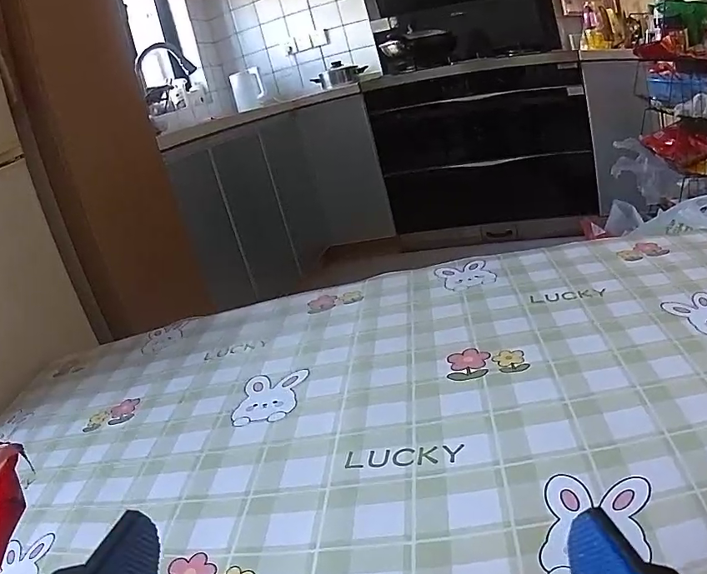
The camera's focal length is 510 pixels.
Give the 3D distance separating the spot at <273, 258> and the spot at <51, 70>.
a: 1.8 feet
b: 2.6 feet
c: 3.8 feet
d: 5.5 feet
c

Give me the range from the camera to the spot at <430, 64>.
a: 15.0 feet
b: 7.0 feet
b

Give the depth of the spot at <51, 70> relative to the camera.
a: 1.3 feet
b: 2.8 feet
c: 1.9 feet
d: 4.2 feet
b

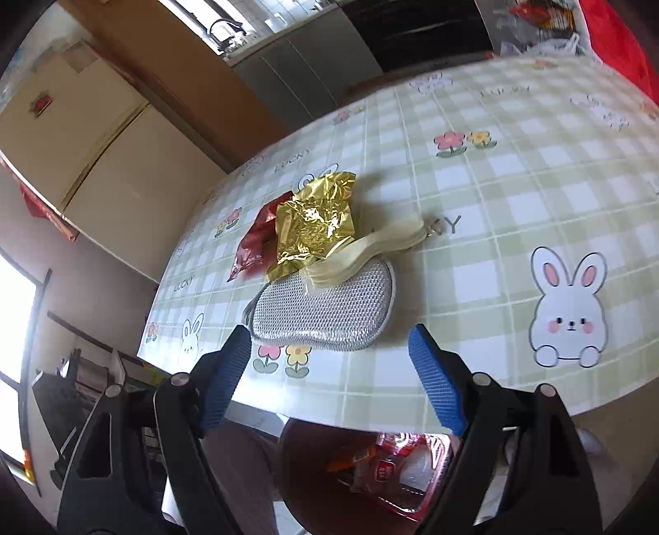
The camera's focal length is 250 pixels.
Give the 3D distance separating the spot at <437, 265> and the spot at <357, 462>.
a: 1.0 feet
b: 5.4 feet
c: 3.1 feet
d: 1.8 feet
a

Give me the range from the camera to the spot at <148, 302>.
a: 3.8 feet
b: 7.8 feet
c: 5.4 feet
a

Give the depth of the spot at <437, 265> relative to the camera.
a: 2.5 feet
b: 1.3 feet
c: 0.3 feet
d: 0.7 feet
d

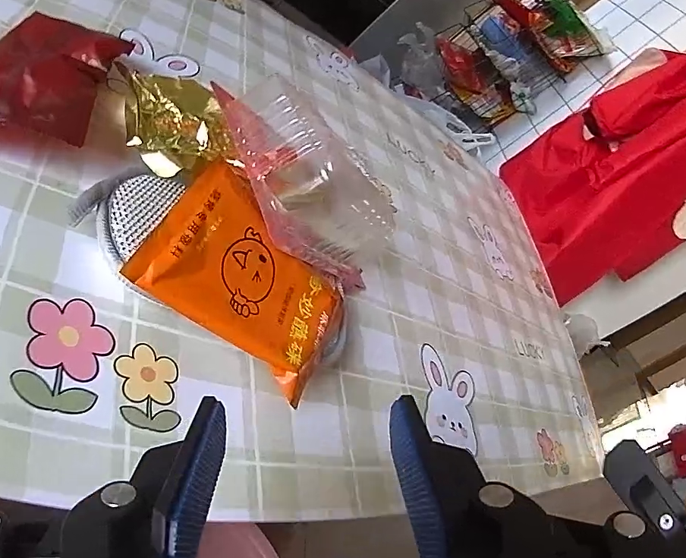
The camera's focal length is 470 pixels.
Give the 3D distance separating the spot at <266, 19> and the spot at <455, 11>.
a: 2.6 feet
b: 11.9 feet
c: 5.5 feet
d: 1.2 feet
c

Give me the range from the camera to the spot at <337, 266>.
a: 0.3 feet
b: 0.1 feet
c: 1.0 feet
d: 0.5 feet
c

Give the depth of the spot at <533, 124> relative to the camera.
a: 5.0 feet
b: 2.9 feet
a

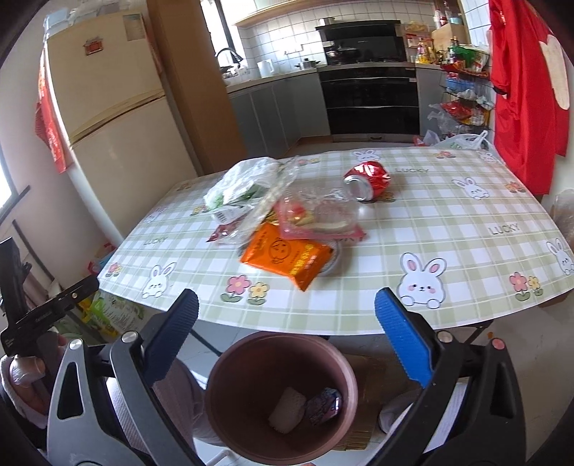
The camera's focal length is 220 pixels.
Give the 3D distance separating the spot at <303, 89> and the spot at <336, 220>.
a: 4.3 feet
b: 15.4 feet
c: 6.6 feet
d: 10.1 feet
c

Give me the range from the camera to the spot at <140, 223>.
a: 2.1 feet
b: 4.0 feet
a

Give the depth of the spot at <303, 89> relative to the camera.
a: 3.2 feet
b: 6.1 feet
b

